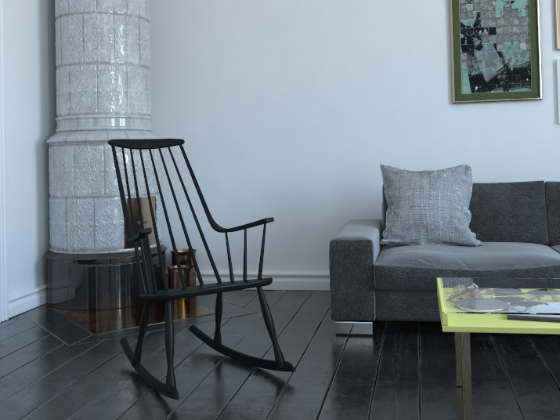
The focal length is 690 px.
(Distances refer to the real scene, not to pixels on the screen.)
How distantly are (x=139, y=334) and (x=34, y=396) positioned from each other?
46cm

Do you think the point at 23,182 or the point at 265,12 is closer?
the point at 23,182

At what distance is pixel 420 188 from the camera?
3.89 metres

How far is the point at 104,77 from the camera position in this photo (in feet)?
13.9

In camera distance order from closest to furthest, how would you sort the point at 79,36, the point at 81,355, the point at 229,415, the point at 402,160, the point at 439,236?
the point at 229,415 → the point at 81,355 → the point at 439,236 → the point at 79,36 → the point at 402,160

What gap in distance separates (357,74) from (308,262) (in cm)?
130

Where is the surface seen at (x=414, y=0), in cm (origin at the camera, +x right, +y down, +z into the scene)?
(89, -138, 441)

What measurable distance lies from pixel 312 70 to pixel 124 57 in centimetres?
123

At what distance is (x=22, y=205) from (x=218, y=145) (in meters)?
1.31

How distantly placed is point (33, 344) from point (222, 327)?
0.95 meters

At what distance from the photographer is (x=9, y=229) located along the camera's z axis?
4.12 metres

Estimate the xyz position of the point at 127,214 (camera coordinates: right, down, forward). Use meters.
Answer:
(-0.67, 0.02, 3.07)

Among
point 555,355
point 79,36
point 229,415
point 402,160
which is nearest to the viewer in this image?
point 229,415

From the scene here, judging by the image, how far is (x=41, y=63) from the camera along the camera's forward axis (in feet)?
14.5

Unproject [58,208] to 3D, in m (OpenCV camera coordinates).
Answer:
(-1.37, -0.02, 4.33)

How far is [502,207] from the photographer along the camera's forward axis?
13.2 ft

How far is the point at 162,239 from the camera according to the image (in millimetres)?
4885

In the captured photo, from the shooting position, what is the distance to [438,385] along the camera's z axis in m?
2.75

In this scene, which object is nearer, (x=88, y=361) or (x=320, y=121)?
(x=88, y=361)

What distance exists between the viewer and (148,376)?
2867 mm

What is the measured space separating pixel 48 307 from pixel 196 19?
83.6 inches

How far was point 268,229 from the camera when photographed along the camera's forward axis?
4.73 m

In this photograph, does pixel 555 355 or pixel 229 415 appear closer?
pixel 229 415
